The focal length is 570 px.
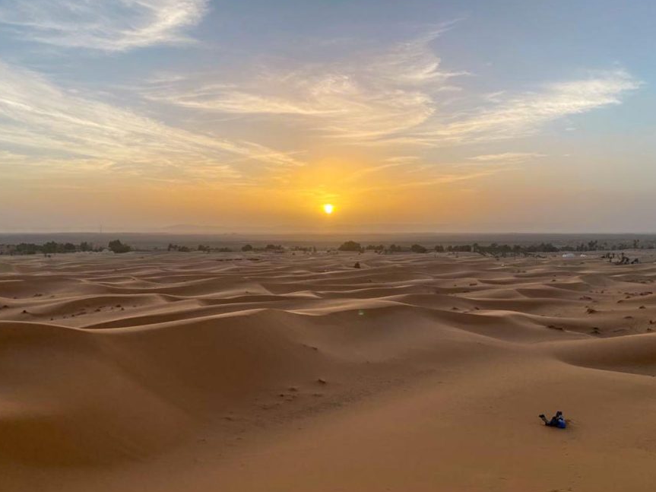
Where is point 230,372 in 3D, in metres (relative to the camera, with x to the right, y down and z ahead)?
(-1.99, 2.61, 11.74)

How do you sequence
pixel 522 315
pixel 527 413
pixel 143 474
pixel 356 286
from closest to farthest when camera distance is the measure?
1. pixel 143 474
2. pixel 527 413
3. pixel 522 315
4. pixel 356 286

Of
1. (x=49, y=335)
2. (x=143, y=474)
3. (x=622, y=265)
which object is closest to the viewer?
(x=143, y=474)

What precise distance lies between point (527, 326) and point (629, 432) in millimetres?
10657

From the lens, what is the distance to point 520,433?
8.53 m

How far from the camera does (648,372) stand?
42.9ft

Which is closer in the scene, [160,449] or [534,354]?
[160,449]

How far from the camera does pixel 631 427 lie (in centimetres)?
862

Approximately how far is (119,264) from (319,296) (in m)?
29.7

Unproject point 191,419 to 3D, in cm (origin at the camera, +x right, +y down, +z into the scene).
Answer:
(-228, 291, 959)

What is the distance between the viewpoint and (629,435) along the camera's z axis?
8294 mm

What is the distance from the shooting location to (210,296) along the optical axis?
24959 millimetres

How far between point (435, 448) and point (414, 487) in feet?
4.67

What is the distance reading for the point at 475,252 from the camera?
2915 inches

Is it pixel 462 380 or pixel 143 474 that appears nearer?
pixel 143 474

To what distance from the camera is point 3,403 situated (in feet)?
28.3

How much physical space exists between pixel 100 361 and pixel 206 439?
331cm

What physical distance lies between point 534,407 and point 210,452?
5541mm

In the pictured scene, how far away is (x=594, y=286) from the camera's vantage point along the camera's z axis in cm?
3255

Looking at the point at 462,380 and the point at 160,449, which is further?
the point at 462,380

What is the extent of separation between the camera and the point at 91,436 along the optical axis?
8.26 meters

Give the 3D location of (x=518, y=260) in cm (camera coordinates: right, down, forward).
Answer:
(1824, 141, 5462)

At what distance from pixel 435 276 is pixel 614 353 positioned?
2417 cm
